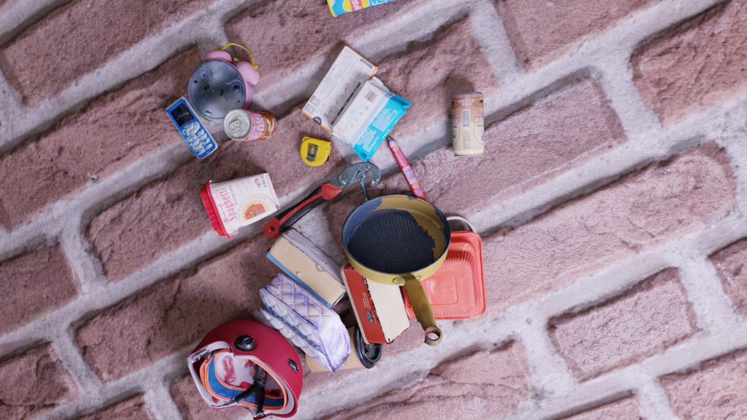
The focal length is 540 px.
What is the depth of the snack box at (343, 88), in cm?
102.7
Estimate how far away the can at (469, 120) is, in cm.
99.0
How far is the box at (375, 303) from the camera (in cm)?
102.2
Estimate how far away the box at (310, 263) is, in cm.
105.5
